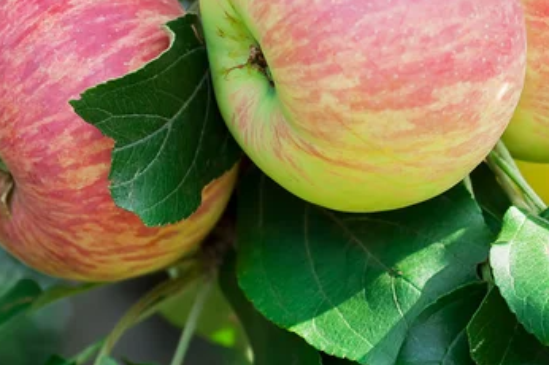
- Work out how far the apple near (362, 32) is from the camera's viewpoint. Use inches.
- 12.4 inches
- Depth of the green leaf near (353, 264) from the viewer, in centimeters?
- 36.0 centimeters
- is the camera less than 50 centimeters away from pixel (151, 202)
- Yes
